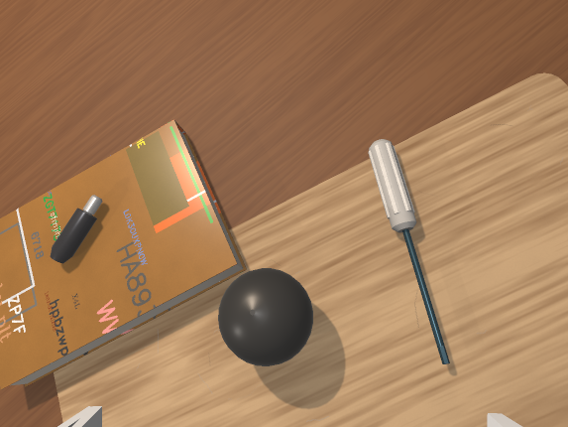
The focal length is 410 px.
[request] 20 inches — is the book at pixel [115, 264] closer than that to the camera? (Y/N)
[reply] Y
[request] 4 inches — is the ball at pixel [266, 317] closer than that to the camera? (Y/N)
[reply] N
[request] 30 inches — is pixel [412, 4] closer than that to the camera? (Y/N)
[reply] Y
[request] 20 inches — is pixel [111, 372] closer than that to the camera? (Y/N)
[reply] Y
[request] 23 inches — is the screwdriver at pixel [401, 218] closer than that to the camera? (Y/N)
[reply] Y
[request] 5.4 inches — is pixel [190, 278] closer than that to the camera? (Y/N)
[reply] N
